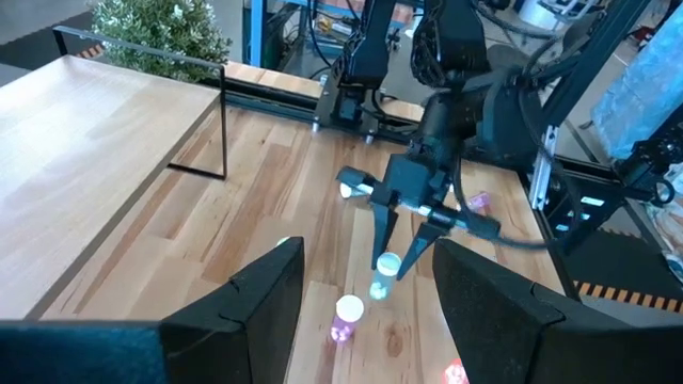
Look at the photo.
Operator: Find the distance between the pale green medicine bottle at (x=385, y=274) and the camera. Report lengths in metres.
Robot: About 0.399 m from the camera.
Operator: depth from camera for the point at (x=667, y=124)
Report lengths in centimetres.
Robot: About 62.9 cm from the camera.
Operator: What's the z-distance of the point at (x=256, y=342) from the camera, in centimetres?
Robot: Depth: 6.2 cm.
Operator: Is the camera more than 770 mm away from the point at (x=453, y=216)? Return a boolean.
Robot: False
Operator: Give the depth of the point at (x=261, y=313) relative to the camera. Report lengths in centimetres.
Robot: Roughly 6.4 cm.
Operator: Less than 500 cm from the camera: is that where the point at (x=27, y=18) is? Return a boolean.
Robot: True
